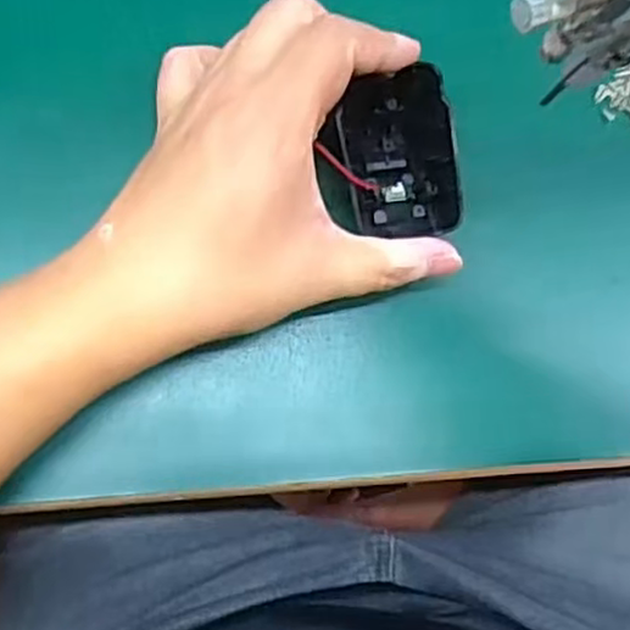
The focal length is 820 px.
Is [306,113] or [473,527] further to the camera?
[473,527]

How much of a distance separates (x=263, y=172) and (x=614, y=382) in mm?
205

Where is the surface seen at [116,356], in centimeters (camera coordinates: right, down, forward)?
(-7.1, 1.5, 28.6)

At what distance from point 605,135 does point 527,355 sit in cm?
10.4

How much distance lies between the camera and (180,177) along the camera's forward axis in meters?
0.289

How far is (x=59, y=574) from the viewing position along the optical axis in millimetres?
513

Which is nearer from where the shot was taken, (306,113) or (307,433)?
(306,113)

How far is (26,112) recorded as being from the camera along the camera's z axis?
349 millimetres

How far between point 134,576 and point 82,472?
20.1 cm

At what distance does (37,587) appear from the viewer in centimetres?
51.2

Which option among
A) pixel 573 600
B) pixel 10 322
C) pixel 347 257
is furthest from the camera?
pixel 573 600

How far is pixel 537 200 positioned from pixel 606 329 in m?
0.068

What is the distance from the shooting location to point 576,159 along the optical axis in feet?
1.261

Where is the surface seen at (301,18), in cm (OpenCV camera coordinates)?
(-0.5, -10.8, 30.4)

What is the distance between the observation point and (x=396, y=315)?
36.6cm

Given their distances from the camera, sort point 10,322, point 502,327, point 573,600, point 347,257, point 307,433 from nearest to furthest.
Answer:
point 10,322
point 347,257
point 307,433
point 502,327
point 573,600

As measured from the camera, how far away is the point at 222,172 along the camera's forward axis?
28.4cm

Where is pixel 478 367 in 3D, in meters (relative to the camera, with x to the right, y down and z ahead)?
(0.074, 0.024, 0.381)

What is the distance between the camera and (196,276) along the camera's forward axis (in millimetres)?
285

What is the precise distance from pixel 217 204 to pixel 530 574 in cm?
34.5

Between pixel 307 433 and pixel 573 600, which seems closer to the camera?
pixel 307 433

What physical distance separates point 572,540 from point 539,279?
8.71 inches

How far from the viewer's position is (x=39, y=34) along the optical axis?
1.154 ft
